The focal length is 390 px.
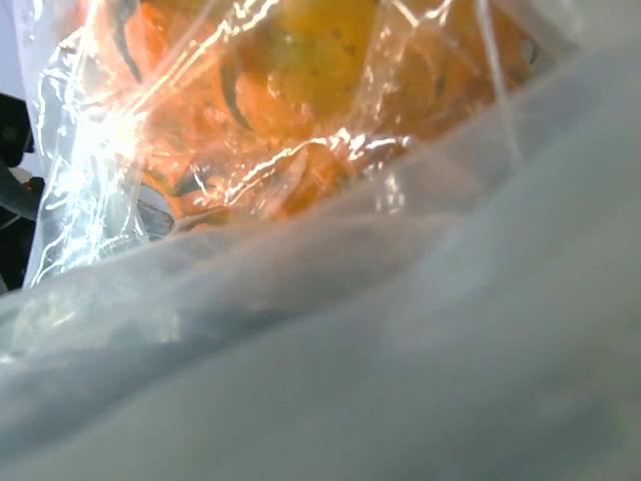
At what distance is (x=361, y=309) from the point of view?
0.342 ft

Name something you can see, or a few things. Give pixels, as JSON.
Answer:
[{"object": "fruit", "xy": [300, 90]}]
